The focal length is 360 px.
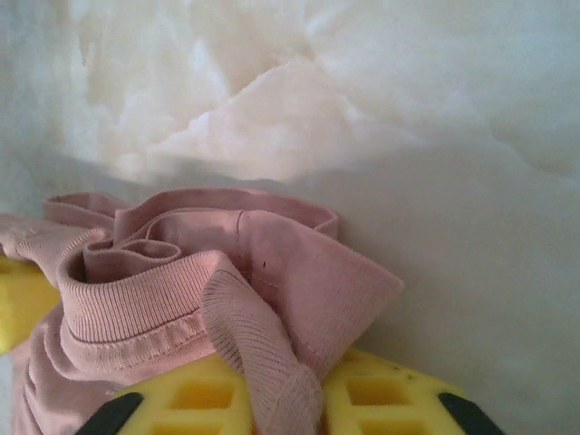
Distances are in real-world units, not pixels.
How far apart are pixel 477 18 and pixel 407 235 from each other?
0.167 ft

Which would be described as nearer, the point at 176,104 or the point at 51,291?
the point at 176,104

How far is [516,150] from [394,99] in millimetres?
30

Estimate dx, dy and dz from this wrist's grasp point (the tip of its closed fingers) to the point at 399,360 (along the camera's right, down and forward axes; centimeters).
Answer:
(2.8, 0.2, 0.1)

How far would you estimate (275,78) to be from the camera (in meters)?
0.11

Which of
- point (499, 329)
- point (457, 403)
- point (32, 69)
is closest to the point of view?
point (457, 403)

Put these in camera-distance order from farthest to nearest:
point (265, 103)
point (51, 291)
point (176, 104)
point (51, 291)
point (176, 104)
point (265, 103)

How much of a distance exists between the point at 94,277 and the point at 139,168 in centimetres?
5.7

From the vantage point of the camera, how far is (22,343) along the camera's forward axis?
147 mm

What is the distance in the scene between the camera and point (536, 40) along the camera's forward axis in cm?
7.2

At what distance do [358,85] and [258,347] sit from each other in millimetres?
69

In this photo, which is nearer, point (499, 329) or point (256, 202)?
point (499, 329)

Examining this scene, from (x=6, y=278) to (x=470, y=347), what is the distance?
0.17 meters

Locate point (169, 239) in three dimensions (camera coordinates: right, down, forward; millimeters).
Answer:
(-39, 6, 114)

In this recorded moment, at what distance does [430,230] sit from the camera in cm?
8.7

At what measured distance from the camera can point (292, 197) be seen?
0.352 ft

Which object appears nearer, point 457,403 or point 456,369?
point 457,403

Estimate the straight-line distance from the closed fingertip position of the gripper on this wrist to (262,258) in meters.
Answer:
0.03

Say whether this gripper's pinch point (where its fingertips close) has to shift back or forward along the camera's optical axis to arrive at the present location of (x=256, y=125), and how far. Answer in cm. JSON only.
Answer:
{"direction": "forward", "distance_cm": 1.9}

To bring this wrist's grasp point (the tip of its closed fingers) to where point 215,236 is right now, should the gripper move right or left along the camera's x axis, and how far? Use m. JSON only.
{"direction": "left", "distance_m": 0.023}

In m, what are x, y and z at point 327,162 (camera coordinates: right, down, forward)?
(0.011, -0.017, 0.101)

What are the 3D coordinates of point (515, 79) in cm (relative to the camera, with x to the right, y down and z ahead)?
(4.8, -3.0, 7.5)

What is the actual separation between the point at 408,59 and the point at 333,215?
0.141 ft

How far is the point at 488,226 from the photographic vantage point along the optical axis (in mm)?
80

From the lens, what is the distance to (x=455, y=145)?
0.08 meters

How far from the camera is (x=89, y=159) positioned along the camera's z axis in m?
0.17

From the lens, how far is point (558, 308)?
74 mm
